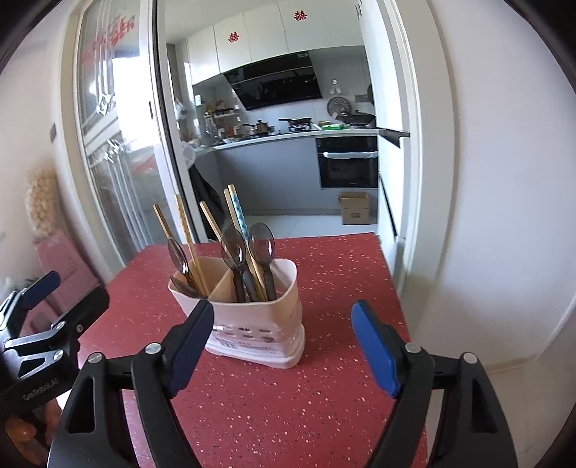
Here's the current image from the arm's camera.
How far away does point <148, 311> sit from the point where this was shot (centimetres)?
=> Close to 40.6 cm.
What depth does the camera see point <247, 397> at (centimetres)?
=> About 23.7 cm.
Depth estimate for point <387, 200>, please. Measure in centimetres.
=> About 84.1 cm from the camera.
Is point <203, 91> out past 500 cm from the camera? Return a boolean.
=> False
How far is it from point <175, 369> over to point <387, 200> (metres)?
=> Just about 0.943 m.
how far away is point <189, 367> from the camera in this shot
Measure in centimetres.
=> Its depth is about 7.6 cm.
